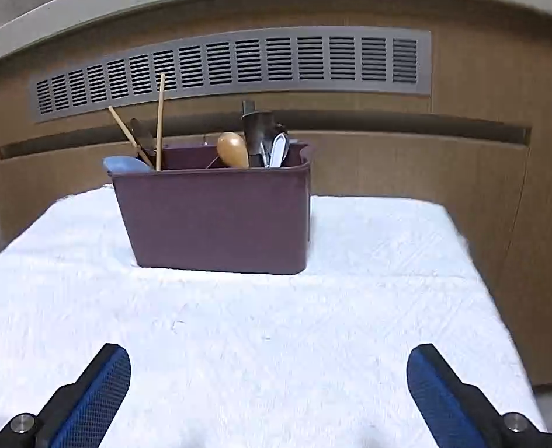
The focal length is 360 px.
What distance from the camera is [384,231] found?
1.284ft

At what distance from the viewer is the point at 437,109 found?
0.399m

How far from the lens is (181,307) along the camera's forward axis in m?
0.298

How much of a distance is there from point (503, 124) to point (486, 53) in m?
0.097

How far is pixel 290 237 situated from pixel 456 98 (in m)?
0.280

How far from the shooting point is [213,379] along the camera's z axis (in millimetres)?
230

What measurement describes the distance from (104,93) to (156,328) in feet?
1.180

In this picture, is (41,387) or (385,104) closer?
(41,387)

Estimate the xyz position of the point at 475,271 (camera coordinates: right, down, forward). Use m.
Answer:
(0.199, 0.045, 0.316)

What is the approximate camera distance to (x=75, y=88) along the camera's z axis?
17.84 inches

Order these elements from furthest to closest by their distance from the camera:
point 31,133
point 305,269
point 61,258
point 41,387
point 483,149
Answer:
point 31,133 > point 483,149 > point 61,258 > point 305,269 > point 41,387

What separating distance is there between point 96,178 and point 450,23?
0.552m

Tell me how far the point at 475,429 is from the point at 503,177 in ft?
1.489

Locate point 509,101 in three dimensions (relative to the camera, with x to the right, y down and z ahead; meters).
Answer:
(0.298, -0.162, 0.372)

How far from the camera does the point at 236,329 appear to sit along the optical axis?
10.74 inches

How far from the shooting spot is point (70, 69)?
0.440 m

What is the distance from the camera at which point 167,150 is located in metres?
0.371

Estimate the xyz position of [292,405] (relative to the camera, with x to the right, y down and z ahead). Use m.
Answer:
(0.011, 0.115, 0.208)

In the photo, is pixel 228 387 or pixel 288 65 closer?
pixel 228 387

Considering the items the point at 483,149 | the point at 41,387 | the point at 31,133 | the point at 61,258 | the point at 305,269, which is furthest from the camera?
the point at 31,133

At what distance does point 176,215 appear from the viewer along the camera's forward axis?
0.319 metres

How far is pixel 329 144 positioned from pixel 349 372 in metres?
0.299

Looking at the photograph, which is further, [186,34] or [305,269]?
[186,34]
